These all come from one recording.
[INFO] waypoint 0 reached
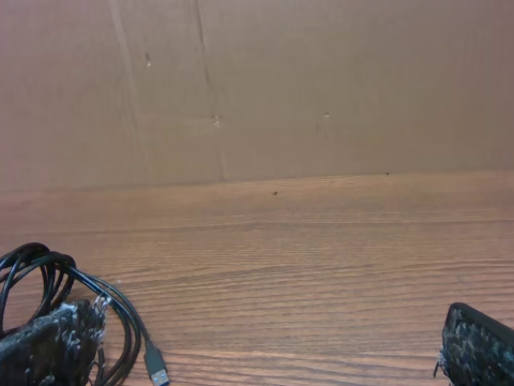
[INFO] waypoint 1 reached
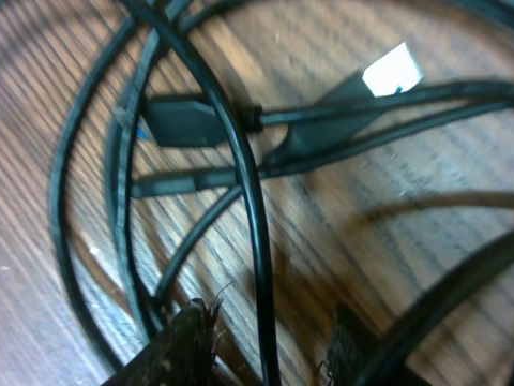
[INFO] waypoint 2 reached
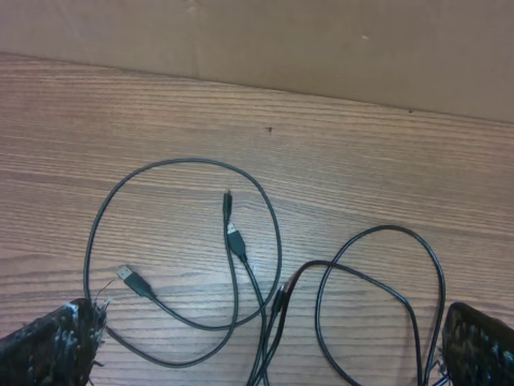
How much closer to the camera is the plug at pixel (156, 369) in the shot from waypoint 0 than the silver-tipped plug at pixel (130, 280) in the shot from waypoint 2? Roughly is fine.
9 cm
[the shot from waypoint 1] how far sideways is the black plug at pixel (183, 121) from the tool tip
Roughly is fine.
Left by 3 cm
